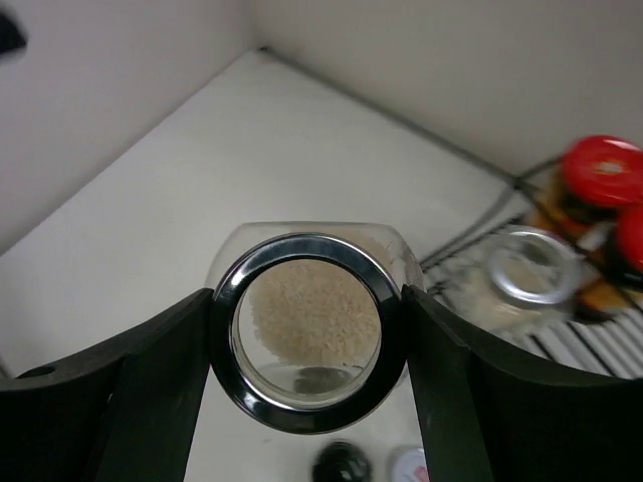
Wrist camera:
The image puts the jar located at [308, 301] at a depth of 14.1cm.
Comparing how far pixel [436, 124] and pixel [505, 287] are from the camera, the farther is pixel [436, 124].
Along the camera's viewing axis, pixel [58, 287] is 62.3cm out.
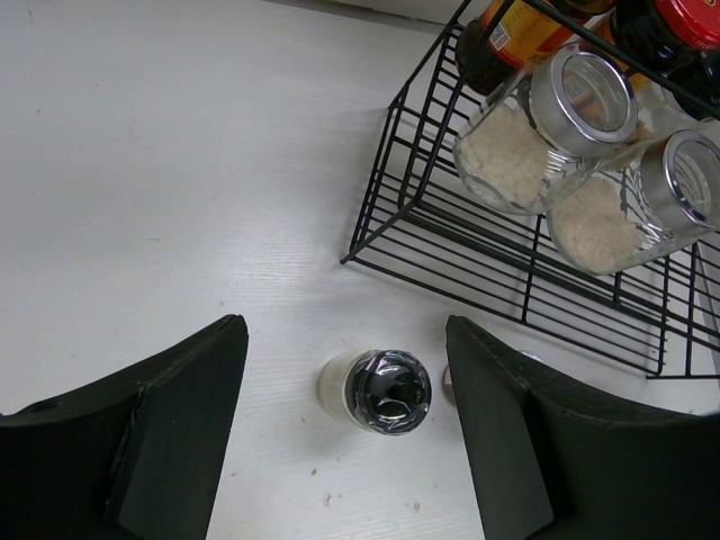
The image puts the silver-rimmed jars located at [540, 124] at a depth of 25.9cm.
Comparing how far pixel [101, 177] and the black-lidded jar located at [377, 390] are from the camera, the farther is pixel [101, 177].
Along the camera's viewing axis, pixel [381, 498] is 41.2cm out.
